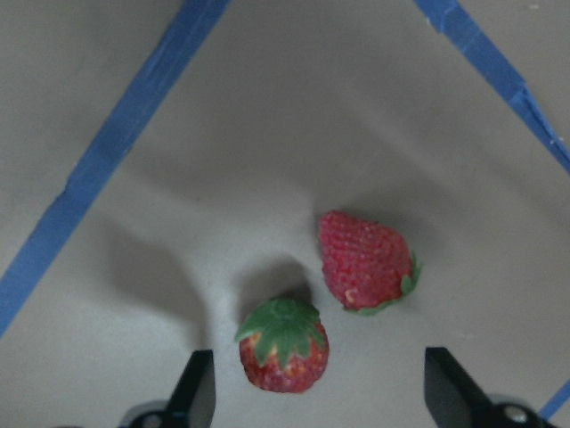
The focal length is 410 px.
Which is the more distant of the surface at column 259, row 146 and the surface at column 240, row 370? Use a full sentence.
Answer: Out of the surface at column 259, row 146 and the surface at column 240, row 370, the one further from the camera is the surface at column 240, row 370.
how far apart the surface at column 137, row 239 and the surface at column 130, row 148
Use a full sentence.
Answer: Measured in 3D, the distance from the surface at column 137, row 239 to the surface at column 130, row 148 is 0.030 metres.
How far away does the surface at column 79, row 392 sit from the point where this was shot? Use a full sentence.
Answer: Seen from the camera, the surface at column 79, row 392 lies at a depth of 0.150 metres.
